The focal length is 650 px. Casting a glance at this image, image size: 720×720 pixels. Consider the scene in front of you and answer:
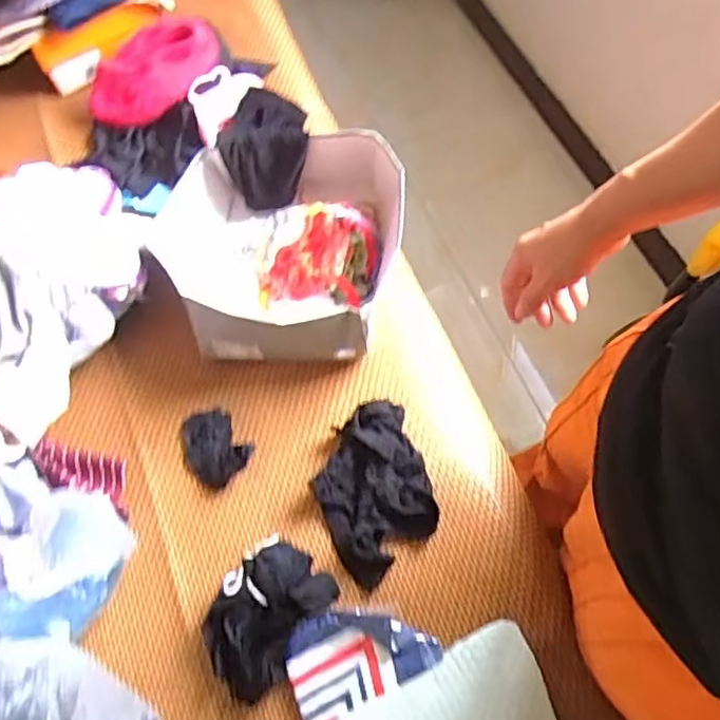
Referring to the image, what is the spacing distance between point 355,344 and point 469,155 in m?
1.06

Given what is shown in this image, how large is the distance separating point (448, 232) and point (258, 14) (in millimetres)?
630

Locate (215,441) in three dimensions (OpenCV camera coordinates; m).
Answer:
(-0.175, 0.098, 0.802)

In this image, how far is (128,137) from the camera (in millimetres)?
1039

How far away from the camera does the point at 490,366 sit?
56.86 inches

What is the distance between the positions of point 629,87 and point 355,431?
4.848ft

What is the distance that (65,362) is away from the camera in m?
0.84

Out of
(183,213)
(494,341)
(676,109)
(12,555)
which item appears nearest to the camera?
(12,555)

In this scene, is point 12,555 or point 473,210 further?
point 473,210

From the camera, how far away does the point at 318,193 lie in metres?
0.97

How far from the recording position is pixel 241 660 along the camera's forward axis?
0.70 m

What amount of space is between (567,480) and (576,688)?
24.9 centimetres

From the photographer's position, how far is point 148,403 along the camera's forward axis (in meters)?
0.86

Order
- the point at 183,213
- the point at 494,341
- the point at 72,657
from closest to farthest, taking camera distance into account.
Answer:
the point at 72,657
the point at 183,213
the point at 494,341

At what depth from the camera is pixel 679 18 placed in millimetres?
1626

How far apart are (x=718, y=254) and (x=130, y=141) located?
3.013ft

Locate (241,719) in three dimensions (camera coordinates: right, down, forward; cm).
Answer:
(-12.4, 37.2, 71.1)

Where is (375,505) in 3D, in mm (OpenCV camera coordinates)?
(17, 163, 756)

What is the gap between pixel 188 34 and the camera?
102.0 centimetres

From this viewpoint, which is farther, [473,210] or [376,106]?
[376,106]

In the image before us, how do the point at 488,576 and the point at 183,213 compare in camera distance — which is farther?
the point at 183,213

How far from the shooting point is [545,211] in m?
1.57

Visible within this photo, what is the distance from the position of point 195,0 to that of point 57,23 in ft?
0.91
